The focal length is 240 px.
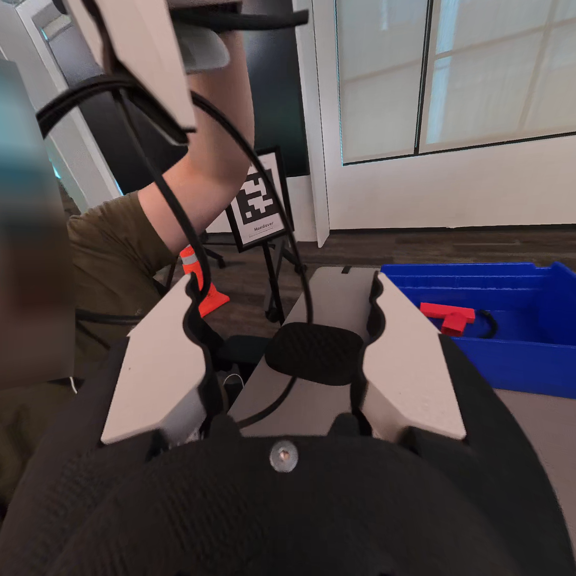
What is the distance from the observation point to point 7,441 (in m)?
0.252

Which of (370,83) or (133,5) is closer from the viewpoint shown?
(133,5)

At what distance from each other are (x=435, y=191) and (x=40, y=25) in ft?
15.939

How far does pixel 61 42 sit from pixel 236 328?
2090 mm

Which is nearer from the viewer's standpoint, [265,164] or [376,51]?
[265,164]

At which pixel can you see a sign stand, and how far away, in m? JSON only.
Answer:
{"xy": [258, 202], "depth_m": 0.846}

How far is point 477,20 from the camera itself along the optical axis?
5.889 ft

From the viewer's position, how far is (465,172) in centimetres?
222.8

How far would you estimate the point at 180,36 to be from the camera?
11.0 cm

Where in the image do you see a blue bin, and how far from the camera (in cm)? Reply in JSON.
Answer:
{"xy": [529, 358], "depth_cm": 29.8}

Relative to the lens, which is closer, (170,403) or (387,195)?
(170,403)

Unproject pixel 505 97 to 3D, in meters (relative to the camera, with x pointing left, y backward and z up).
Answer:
(-1.745, -1.935, 1.527)

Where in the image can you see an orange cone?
[208,299]

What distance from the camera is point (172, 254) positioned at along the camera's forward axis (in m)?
0.402

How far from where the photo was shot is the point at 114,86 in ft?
0.270

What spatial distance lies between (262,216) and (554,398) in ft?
2.689

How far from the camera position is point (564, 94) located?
181.6 centimetres

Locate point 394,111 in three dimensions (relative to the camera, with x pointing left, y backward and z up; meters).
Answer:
(-0.992, -2.241, 1.640)

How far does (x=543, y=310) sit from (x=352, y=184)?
2.516 meters

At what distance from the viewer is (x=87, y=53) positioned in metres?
1.446
